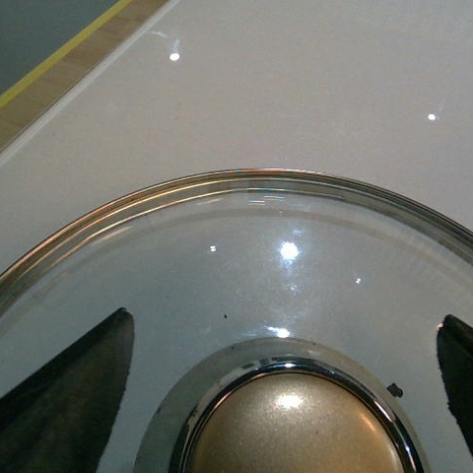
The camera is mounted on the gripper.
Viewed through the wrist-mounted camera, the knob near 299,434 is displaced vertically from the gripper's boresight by 0.6 cm down.
